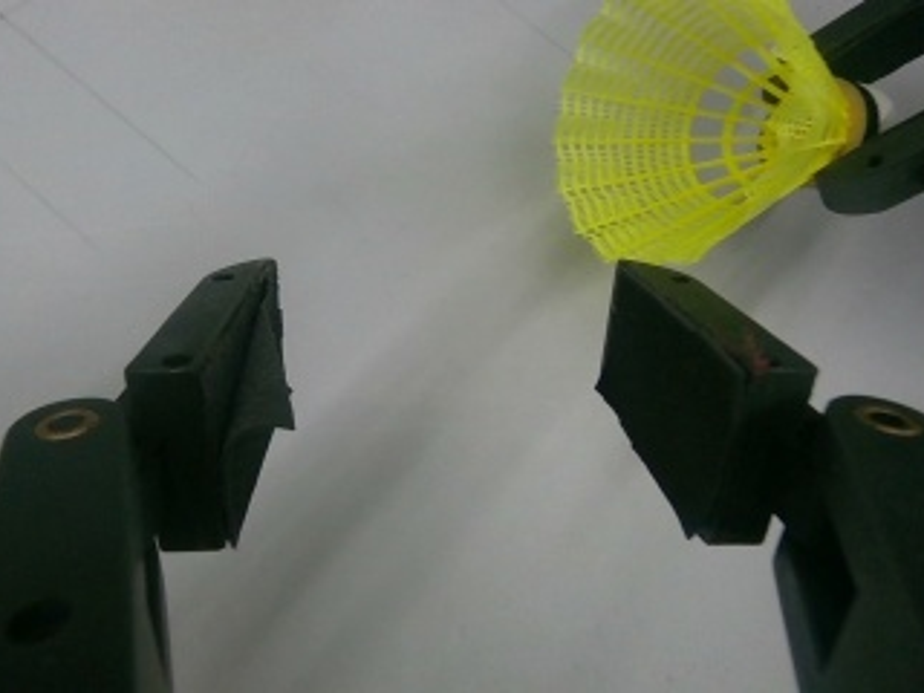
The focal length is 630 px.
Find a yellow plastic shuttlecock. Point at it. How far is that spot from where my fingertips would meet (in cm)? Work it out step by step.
Where the fingertips would meet: pixel (441, 319), depth ≈ 10.8 cm
Yellow plastic shuttlecock: pixel (703, 122), depth ≈ 15.3 cm
Forward = object depth − fingertip depth = 15.3 − 10.8 = 4.5 cm
Right of the fingertips ≈ 6.6 cm
Down from the fingertips ≈ -5.0 cm
Straight-line distance = √(forward² + right² + down²) = √(4.5² + 6.6² + (-5.0)²) = 9.4 cm
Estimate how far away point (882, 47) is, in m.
0.157
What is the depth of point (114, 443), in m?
0.071
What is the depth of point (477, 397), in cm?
16.3
